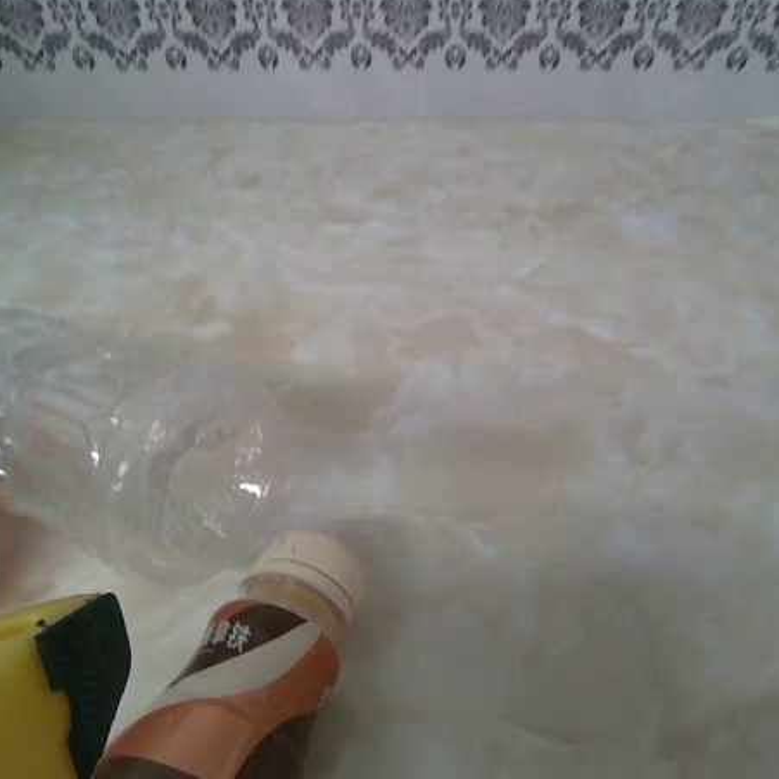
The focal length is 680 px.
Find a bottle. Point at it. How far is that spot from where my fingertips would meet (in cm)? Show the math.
Where the fingertips would meet: at (460, 628), depth ≈ 9.3 cm
Bottle: at (235, 717), depth ≈ 15.1 cm
Forward = object depth - fingertip depth = 15.1 - 9.3 = 5.8 cm
Right of the fingertips ≈ -5.0 cm
Down from the fingertips ≈ 4.2 cm
Straight-line distance = sqrt(forward^2 + right^2 + down^2) = sqrt(5.8^2 + (-5.0)^2 + 4.2^2) = 8.7 cm
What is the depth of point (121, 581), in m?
0.22
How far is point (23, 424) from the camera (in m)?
0.19
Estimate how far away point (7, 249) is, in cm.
35.1
